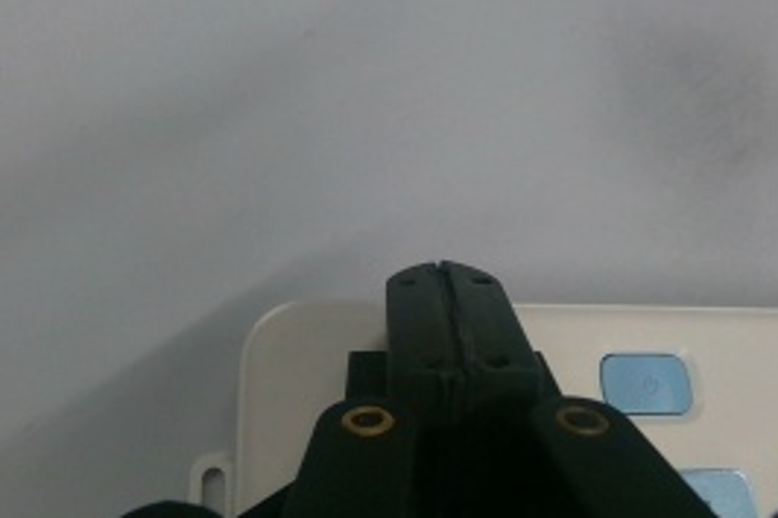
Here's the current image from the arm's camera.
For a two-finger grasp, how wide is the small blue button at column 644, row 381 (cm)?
1.1 cm.
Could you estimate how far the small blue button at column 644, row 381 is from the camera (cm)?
11.6 cm.
